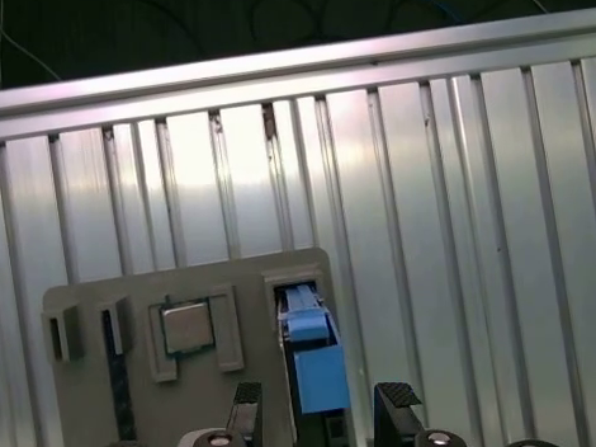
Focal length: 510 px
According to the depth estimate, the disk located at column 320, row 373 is 21 cm from the camera.
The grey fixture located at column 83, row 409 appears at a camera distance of 36 cm.
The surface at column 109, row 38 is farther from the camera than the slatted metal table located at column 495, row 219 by 80 cm.
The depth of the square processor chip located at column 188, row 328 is 35 cm.
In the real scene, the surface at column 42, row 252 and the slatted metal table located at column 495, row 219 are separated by 34 cm, point to point.
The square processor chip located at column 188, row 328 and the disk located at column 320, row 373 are 16 cm apart.
